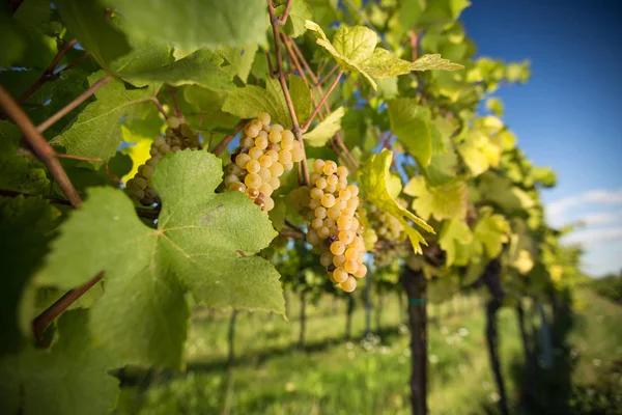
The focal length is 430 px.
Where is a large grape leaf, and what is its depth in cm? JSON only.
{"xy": [166, 258], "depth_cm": 24.6}
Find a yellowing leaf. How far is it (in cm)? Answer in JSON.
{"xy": [369, 56], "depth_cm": 30.5}
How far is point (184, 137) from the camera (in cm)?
32.8
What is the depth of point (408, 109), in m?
0.435
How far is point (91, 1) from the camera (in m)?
0.211
